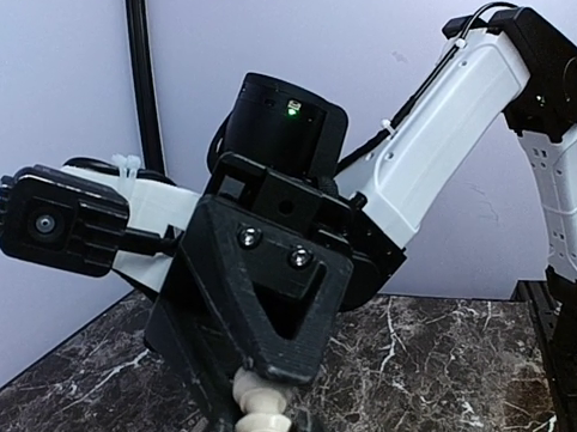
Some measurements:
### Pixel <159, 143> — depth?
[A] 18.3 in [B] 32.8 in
B

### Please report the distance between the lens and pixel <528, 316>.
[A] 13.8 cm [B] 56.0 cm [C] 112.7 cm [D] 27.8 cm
B

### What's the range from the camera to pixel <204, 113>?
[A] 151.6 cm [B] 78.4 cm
B

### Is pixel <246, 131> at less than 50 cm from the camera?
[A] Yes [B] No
A

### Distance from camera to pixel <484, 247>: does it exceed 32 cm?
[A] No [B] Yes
B

